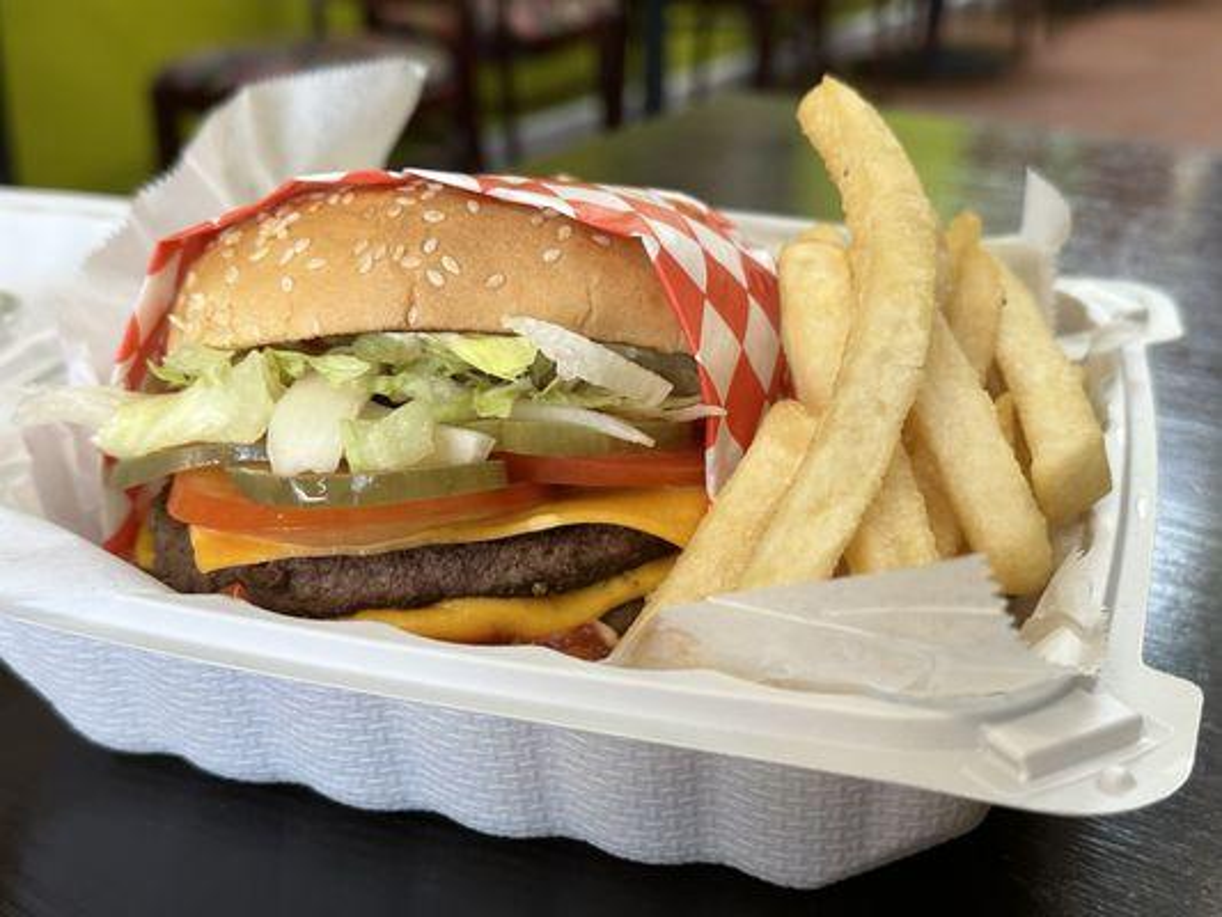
Q1. Find the distance between the burger and the camera.
A1. 42.6cm

Q2. Which of these two is further from the camera: the surface at 909,659, the top bun at 418,273?
A2. the top bun at 418,273

Q3. need distance the shredded lettuce at 377,395 to the burger at 418,422
A3. 2.0cm

Q4. How far are the top bun at 418,273 and the pile of french fries at 899,400 from each other?
A4. 10.6cm

Q5. What's the distance from my viewpoint to the beef patty at 411,567?
A5. 43.0cm

Q6. How far is the red and white checkered paper from me, looking through this camera?
A6. 44.8cm

